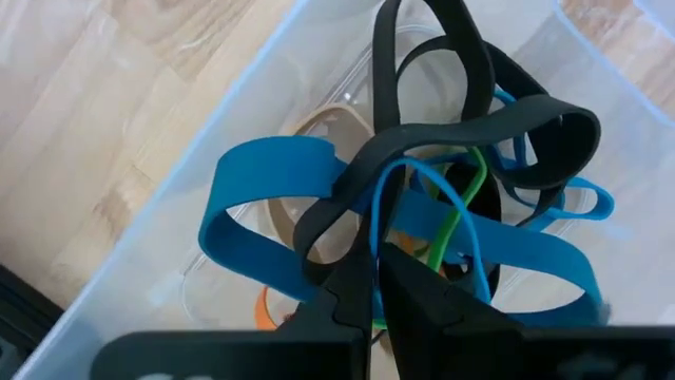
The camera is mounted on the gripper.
What is the depth value of the surface at 121,182? Report lengths in cm. Round it. Tell me briefly.
Answer: Looks like 15 centimetres.
which one closer to camera, the surface at 652,323 or the surface at 90,72? Answer in a sentence.
Answer: Pretty sure it's the surface at 90,72.
Depth estimate for the surface at 531,111, please. Report lengths in cm. Round it. Tell me briefly.
Answer: 10 centimetres or so.
Which object, the surface at 464,229 or the surface at 207,291, has more distance to the camera? Tell me briefly.
Answer: The surface at 207,291, by depth.
The surface at 107,107 is how far from the camera? Report lengths in cm. Round it. Tell me briefly.
Answer: Roughly 15 centimetres.
